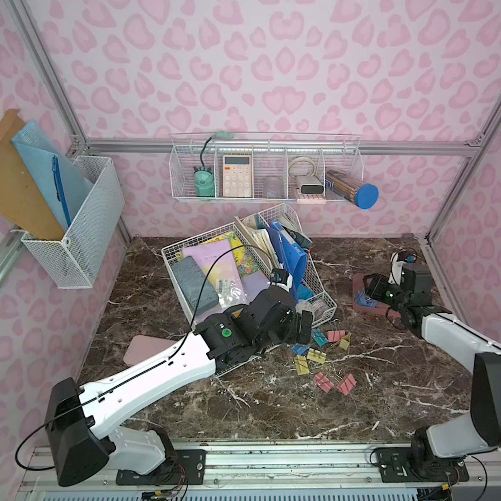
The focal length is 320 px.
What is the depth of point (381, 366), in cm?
90.9
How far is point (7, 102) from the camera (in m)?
0.702
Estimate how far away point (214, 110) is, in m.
0.902
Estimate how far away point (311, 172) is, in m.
1.021
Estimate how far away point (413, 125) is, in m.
0.941
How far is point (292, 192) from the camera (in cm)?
92.8
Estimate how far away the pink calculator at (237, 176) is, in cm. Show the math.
Actual span ≈ 13.2 cm
Endpoints: (237, 154), (237, 198)
Apparent span = 198 − 154 = 44 px
Depth = focal length × actual span ÷ apparent span = 320 × 13.2 ÷ 44 = 96.0 cm
